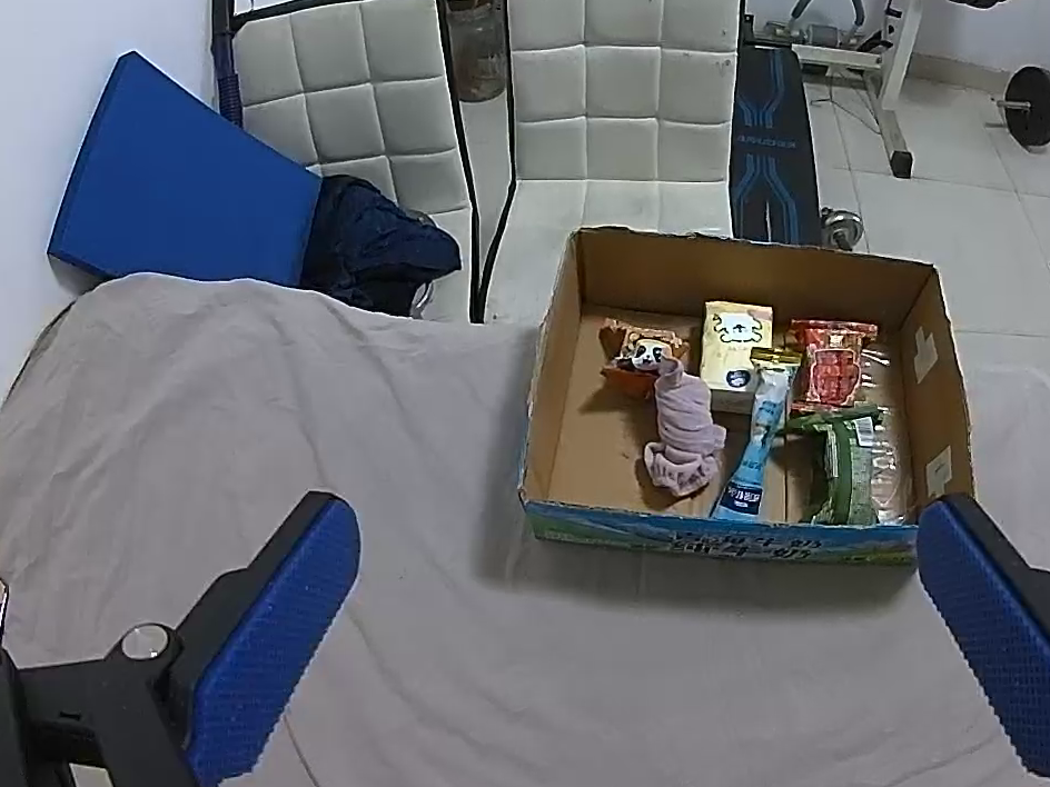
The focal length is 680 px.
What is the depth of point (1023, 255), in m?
1.633
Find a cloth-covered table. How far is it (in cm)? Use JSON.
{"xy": [519, 709], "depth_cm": 41.9}
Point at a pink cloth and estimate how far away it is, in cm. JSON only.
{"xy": [686, 442], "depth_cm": 51.4}
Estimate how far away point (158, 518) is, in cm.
47.7
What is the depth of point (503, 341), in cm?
61.9
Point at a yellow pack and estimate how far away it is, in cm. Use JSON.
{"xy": [739, 354], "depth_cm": 56.4}
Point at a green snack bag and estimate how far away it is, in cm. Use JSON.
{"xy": [842, 470], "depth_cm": 48.7}
